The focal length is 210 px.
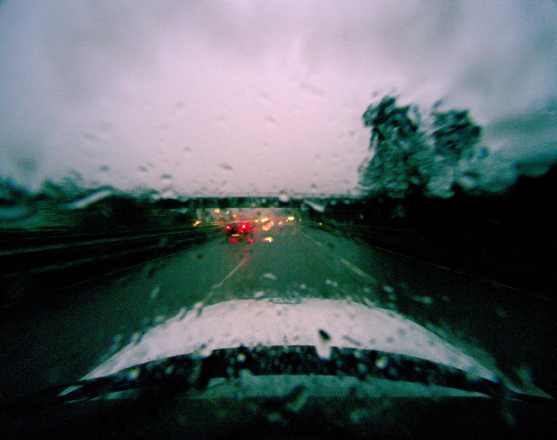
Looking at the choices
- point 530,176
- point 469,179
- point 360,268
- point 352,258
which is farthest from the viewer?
point 469,179

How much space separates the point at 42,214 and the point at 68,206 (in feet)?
11.9

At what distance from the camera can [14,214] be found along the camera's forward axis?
122 feet

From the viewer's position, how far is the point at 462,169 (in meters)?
34.1

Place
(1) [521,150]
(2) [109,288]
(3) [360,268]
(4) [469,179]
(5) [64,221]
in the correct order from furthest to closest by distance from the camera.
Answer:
1. (5) [64,221]
2. (4) [469,179]
3. (1) [521,150]
4. (3) [360,268]
5. (2) [109,288]

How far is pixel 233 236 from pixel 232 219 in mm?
1091

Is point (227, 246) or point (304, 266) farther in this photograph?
point (227, 246)

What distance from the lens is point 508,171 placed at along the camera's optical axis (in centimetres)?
1413

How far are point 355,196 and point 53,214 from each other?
58679mm

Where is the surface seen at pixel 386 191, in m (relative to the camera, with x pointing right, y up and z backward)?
(11.06, 2.82, -22.12)

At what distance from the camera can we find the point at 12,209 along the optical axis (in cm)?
3835

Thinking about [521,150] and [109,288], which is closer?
[109,288]

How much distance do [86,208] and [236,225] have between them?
4598 centimetres

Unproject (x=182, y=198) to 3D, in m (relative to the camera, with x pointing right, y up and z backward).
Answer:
(-21.19, 4.19, -44.36)

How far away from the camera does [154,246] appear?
11.4 m

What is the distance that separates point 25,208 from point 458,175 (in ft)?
252

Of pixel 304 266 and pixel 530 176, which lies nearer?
pixel 304 266

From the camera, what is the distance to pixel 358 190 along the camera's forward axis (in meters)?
31.0

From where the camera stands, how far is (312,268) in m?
6.34

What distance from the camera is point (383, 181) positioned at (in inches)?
1113

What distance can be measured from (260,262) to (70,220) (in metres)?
46.8

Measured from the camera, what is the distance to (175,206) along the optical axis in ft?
152

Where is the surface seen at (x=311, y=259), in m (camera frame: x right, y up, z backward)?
(1.08, -1.52, -7.77)
